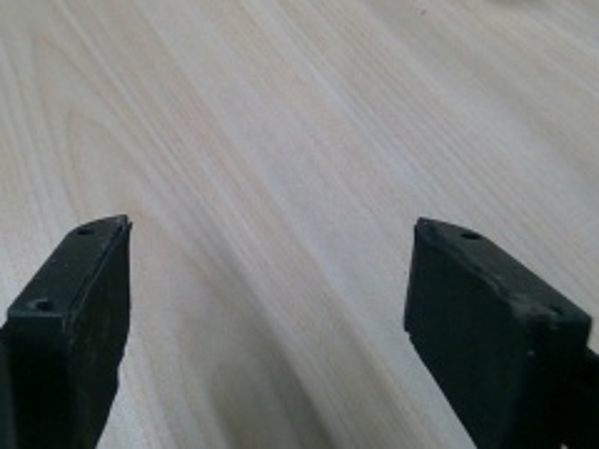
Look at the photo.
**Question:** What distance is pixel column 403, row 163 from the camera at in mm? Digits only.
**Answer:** 156

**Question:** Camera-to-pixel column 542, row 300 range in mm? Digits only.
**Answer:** 76

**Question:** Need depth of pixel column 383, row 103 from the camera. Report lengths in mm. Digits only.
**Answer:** 165

